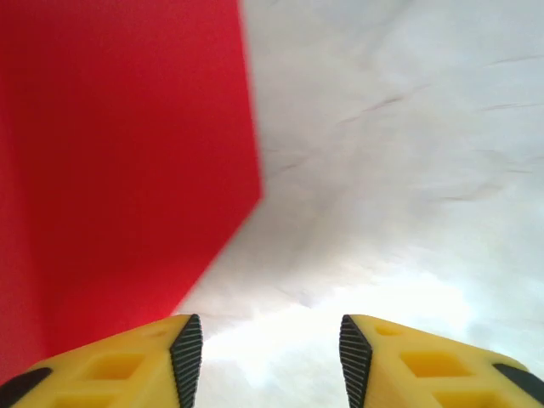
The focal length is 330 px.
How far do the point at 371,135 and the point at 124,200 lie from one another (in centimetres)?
10.0

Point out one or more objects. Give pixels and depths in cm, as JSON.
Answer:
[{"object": "red paper", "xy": [127, 153], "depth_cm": 12.7}]

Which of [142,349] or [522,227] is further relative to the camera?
[522,227]

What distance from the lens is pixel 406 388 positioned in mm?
57

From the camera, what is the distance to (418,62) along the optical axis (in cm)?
12.9

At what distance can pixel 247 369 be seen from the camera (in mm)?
145

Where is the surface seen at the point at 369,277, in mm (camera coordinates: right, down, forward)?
(43, 30, 140)

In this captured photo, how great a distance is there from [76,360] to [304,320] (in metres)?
0.096

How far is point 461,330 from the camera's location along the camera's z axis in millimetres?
143

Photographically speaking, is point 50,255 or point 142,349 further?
point 50,255

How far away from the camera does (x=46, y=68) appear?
0.121m

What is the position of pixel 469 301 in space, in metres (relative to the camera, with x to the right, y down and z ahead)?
(0.087, 0.041, 0.141)

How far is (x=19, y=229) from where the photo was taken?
0.408 ft

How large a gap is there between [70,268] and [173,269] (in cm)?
3.9

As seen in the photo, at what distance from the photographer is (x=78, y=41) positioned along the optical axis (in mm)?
121

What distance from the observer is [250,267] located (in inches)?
5.49

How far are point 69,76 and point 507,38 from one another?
167 millimetres
